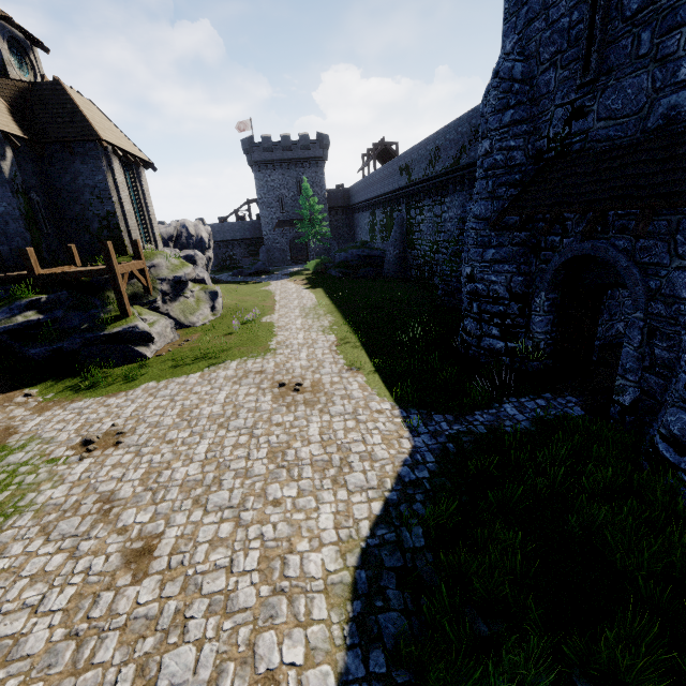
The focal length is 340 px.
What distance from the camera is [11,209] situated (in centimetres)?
1541

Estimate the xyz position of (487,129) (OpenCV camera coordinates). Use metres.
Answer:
(4.82, -7.15, 11.47)

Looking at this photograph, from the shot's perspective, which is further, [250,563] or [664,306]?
[664,306]

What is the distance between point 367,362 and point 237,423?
541cm

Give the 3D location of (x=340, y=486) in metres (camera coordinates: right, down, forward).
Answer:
(-0.06, 2.95, 7.07)

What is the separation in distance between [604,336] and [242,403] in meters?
13.7

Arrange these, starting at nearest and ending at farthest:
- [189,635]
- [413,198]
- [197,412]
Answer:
[189,635]
[197,412]
[413,198]

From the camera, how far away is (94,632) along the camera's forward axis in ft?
15.3

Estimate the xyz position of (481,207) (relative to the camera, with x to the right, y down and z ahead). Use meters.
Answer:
(4.85, -4.73, 11.98)

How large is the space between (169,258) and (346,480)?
58.2 ft

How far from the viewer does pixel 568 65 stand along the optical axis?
880 cm

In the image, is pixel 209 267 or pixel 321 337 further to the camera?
pixel 209 267

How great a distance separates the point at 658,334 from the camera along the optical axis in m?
7.46

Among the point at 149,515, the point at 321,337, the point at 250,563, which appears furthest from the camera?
the point at 321,337

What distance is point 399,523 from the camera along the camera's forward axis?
6.12 metres

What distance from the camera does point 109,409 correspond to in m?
10.8

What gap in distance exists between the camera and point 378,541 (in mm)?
5816

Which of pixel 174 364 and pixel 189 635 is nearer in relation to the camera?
pixel 189 635

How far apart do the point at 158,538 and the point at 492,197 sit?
13.1 metres

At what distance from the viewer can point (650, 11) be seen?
6824mm

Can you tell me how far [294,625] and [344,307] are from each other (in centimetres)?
1823

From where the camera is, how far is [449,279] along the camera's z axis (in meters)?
19.9

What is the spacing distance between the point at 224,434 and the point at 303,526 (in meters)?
3.84
